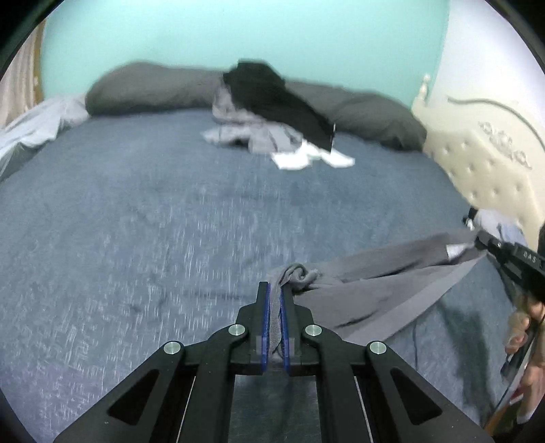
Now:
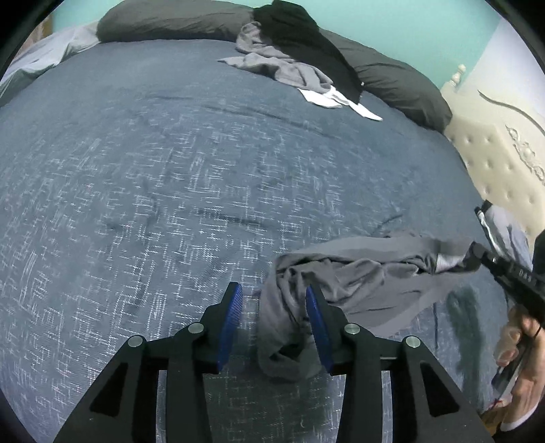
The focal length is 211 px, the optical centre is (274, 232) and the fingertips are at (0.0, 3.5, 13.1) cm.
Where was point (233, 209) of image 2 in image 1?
[220, 288]
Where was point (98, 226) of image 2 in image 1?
[123, 309]
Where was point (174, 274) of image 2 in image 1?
[183, 338]
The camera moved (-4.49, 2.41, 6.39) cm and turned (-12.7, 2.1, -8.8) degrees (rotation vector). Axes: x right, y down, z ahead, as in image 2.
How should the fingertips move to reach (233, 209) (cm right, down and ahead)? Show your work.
Match in image 1: (220, 288)
Lens distortion: too large to triangulate
Estimated depth ≈ 19.2 cm
Right of the camera = (x − centre x) × depth ÷ focal length = (233 − 274) × 19.2 ÷ 211 = -3.7 cm
Down from the camera = (y − centre y) × depth ÷ focal length = (209 − 232) × 19.2 ÷ 211 = -2.1 cm
Offset = (right, down, depth) − fingertips = (-3.7, -2.1, 19.2) − (0.0, 3.5, 13.1) = (-3.7, -5.6, 6.1) cm
Between the fingers? no
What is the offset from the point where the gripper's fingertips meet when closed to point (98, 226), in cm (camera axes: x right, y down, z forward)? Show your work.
Match in image 1: (123, 309)
Lens distortion: too large to triangulate
Estimated depth ≈ 13.6 cm
Right of the camera ≈ -15.3 cm
Down from the camera ≈ -0.6 cm
Offset = (right, down, depth) − fingertips = (-15.3, -0.6, 13.6) − (0.0, 3.5, 13.1) = (-15.3, -4.1, 0.5) cm
Between the fingers? no
